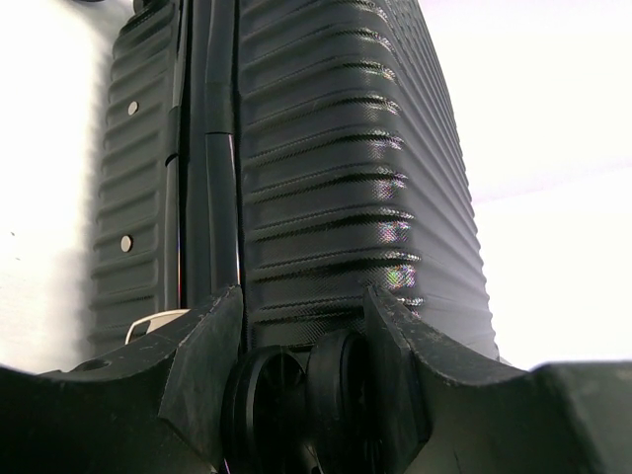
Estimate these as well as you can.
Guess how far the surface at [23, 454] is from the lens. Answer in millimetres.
40 mm
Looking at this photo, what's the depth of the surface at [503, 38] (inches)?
24.1 in
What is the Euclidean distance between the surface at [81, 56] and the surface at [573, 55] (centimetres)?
71.5 cm
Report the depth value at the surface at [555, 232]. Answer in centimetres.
89.5 cm
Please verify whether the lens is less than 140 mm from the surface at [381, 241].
No
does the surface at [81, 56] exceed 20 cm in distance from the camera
Yes
